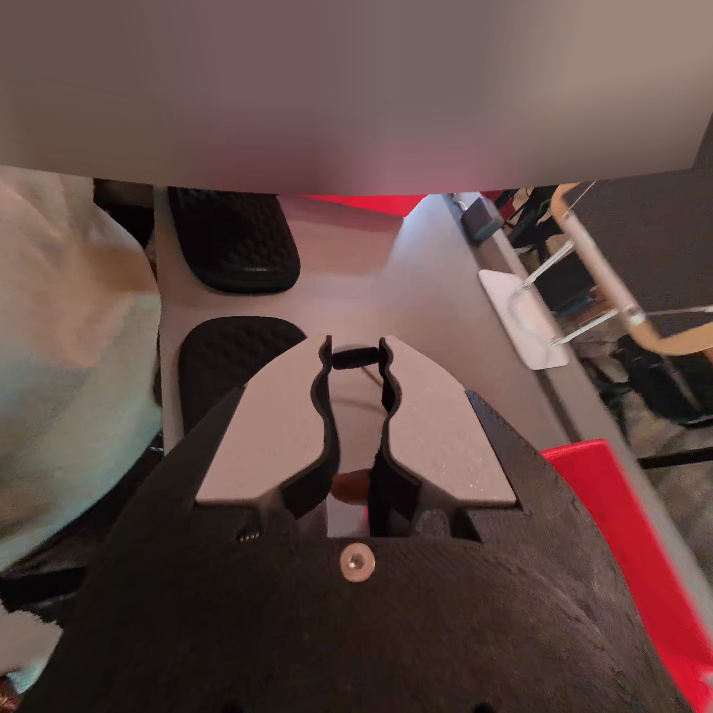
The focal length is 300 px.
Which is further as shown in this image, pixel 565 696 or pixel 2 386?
pixel 2 386

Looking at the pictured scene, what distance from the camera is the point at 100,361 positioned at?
0.732 ft

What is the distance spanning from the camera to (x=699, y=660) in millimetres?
278

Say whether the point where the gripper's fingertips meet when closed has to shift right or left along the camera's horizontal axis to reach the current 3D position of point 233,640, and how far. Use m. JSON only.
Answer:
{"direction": "left", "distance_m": 0.017}

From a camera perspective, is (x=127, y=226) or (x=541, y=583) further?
(x=127, y=226)

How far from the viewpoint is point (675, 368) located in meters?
1.305

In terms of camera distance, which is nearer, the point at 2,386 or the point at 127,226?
the point at 2,386

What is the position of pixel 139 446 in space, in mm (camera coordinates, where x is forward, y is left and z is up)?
(268, 194, -81)

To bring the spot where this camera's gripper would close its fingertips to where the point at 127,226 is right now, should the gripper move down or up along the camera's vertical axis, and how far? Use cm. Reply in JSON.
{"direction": "up", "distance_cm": 16.8}

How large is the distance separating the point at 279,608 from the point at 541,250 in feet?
9.936

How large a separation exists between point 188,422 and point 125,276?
0.144 metres

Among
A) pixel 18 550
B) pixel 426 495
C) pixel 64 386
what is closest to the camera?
pixel 426 495

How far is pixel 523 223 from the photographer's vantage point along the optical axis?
6.072 ft

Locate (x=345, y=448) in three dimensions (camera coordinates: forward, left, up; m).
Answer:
(0.304, 0.011, -0.093)

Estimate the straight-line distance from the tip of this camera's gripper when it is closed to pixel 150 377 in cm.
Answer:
21.1

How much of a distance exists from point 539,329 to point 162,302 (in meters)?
0.645

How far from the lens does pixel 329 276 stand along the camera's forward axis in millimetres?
401

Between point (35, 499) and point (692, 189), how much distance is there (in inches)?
31.16

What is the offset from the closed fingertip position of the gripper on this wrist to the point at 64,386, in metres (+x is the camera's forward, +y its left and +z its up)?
(0.051, 0.191, -0.028)

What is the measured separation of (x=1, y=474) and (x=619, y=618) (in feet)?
0.999

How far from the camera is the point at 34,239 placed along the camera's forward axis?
17.6cm

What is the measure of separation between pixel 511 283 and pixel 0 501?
0.779 metres

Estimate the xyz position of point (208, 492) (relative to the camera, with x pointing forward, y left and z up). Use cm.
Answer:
(6.4, 3.2, -2.9)

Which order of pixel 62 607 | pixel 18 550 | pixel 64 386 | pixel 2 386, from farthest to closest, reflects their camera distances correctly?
pixel 62 607
pixel 18 550
pixel 64 386
pixel 2 386

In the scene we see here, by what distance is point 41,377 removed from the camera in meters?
0.172

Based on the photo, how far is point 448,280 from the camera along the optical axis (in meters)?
0.541

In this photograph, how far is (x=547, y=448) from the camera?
1.524 ft
